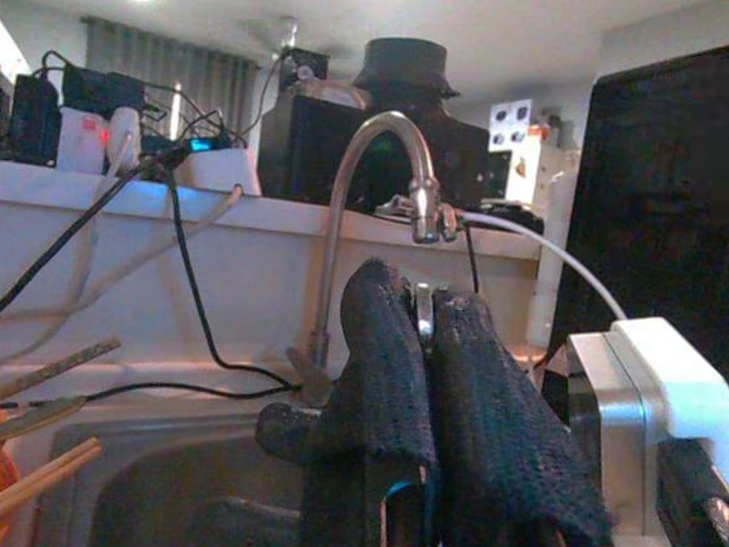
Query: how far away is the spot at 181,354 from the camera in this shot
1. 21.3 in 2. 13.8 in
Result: 1. 21.3 in
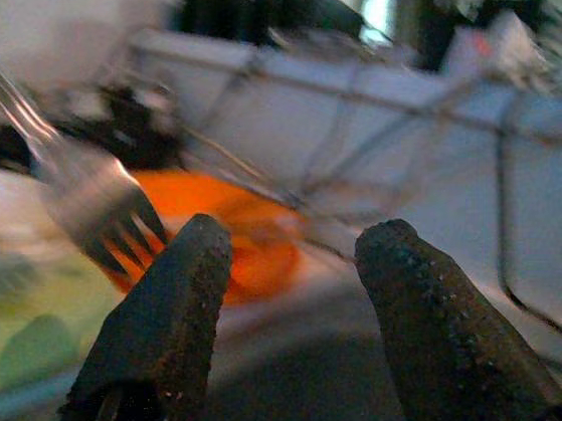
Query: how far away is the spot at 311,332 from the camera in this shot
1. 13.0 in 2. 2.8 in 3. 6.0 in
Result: 1. 13.0 in
